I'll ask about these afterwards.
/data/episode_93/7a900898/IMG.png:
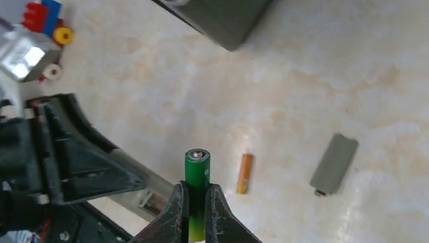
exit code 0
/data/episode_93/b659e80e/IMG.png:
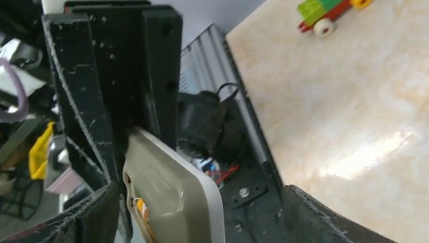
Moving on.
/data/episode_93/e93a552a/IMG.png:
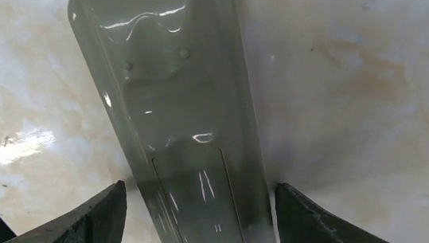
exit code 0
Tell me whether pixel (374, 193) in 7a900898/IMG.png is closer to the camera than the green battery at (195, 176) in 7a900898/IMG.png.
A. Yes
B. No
B. No
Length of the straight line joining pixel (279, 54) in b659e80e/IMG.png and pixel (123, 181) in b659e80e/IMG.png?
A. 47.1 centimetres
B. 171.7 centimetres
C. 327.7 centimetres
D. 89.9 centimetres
A. 47.1 centimetres
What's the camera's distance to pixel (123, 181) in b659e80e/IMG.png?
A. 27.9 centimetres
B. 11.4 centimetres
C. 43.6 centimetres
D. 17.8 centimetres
D. 17.8 centimetres
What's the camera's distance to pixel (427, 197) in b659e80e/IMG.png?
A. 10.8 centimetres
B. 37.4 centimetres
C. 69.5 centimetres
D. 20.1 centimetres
B. 37.4 centimetres
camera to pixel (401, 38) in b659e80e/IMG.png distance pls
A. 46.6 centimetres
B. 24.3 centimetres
A. 46.6 centimetres
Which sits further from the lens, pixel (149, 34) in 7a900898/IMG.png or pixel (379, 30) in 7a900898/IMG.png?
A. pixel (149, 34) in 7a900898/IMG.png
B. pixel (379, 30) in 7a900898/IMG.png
A. pixel (149, 34) in 7a900898/IMG.png
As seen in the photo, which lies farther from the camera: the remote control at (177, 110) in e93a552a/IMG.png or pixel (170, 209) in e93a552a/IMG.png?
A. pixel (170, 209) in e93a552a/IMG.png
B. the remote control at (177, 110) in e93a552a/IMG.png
A. pixel (170, 209) in e93a552a/IMG.png
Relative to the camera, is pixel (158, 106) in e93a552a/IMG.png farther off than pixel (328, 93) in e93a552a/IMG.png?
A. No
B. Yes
A. No
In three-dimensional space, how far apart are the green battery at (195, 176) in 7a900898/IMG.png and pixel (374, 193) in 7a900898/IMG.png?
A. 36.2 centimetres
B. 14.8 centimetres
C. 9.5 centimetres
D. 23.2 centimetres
D. 23.2 centimetres
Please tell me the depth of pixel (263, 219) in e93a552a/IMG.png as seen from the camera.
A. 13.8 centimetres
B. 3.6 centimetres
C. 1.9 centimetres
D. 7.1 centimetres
A. 13.8 centimetres
